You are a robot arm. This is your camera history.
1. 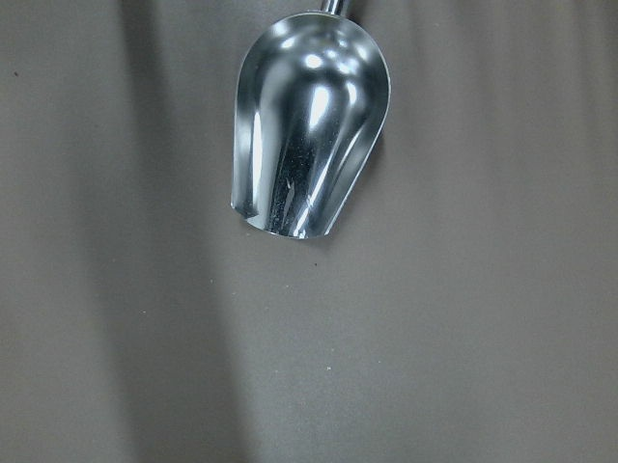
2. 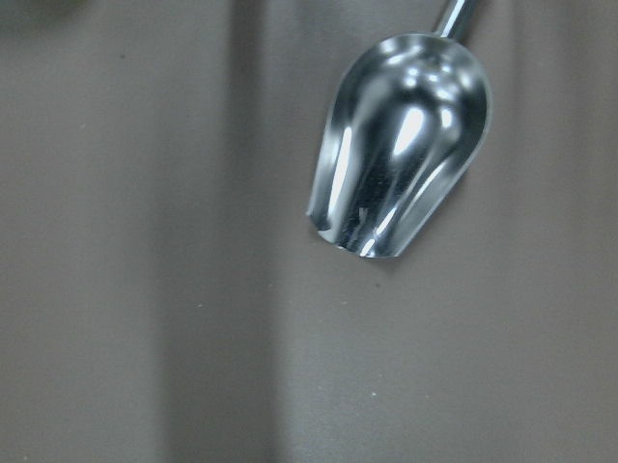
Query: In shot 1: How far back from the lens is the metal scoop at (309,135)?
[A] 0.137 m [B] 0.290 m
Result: [B] 0.290 m
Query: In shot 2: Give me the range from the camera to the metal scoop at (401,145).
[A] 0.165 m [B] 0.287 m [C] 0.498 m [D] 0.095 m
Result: [B] 0.287 m
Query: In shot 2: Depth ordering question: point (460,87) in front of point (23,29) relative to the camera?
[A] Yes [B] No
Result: [A] Yes
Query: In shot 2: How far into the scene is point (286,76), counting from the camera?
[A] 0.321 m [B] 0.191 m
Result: [A] 0.321 m
